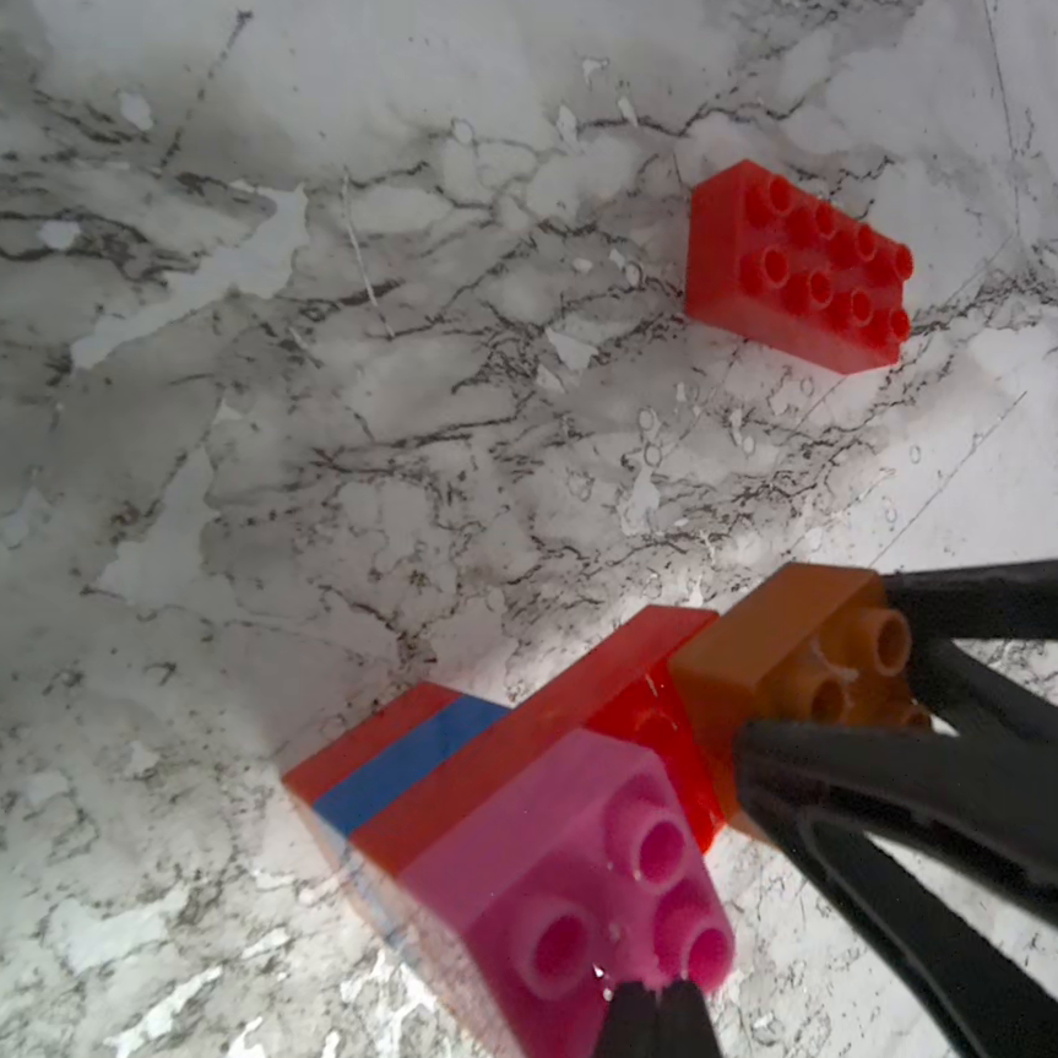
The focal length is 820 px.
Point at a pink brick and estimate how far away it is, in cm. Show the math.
Position in the image: (569, 884)
Opposite edges: (491, 993), (687, 826)
Size in the image = sqrt((687 - 491)^2 + (993 - 826)^2) = 257 px
Real size: about 2.7 cm
Distance = focal length * real size / size in the image = 820 * 2.7 / 257 = 8.6 cm
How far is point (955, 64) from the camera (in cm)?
26.1
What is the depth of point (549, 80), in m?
0.173
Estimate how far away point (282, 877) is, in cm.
14.4
